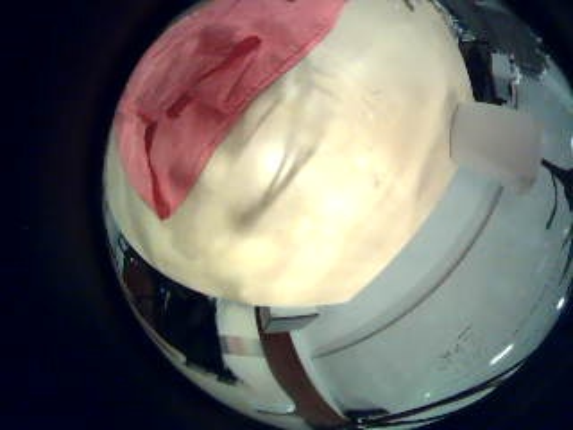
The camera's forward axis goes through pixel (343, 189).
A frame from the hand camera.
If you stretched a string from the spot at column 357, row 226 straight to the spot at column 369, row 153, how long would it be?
About 4.7 in
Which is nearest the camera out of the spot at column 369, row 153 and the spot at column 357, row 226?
The spot at column 369, row 153
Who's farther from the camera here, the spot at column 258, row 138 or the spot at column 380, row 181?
The spot at column 380, row 181
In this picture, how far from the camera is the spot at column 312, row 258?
About 8.1 in
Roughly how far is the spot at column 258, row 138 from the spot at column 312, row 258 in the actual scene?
About 7.6 in
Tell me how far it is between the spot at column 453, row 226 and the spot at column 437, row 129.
About 25.8 in
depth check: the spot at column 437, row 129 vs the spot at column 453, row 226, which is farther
The spot at column 453, row 226
